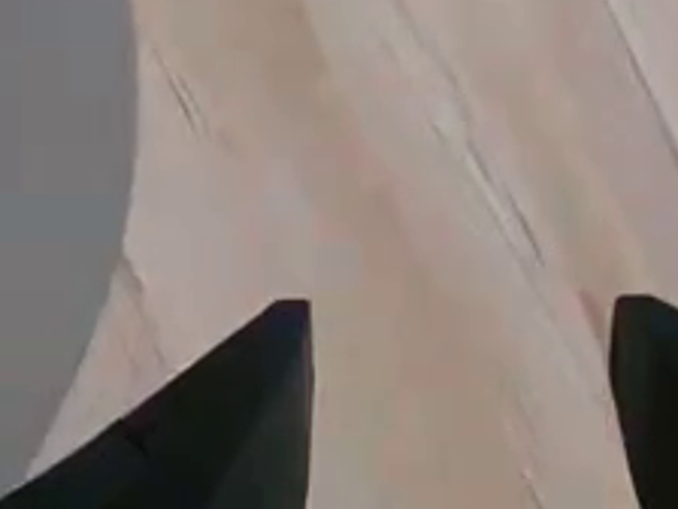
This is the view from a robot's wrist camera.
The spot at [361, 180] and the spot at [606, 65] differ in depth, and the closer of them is the spot at [361, 180].
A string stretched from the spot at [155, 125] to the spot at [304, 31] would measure 6 centimeters.
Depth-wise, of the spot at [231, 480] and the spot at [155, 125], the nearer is the spot at [231, 480].
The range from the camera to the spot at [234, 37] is 31 centimeters.
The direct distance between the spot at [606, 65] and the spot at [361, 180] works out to 12 centimeters.
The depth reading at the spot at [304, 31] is 32 centimeters.
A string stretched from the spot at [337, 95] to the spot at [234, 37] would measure 4 centimeters.
